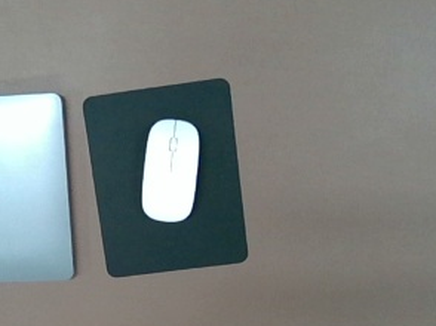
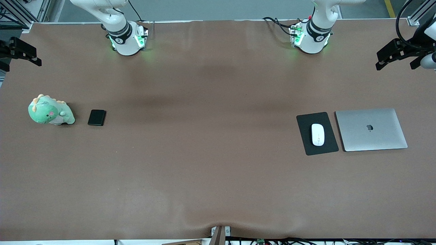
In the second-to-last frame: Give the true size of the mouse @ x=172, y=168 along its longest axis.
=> 11.2 centimeters.
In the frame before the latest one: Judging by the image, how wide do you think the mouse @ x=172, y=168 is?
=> Best guess: 5.8 centimeters.
